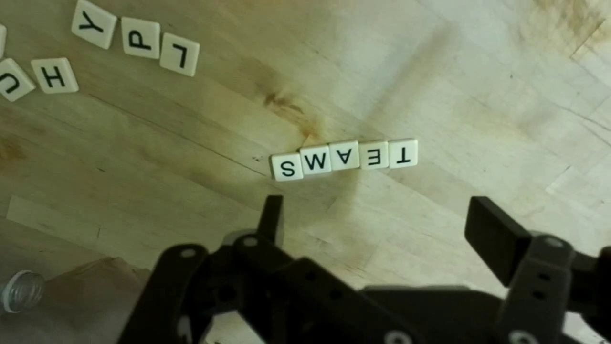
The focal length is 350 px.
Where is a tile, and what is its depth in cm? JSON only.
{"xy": [179, 49], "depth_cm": 18.9}
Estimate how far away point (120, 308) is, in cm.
29.4
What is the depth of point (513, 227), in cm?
12.8
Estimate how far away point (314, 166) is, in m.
0.227
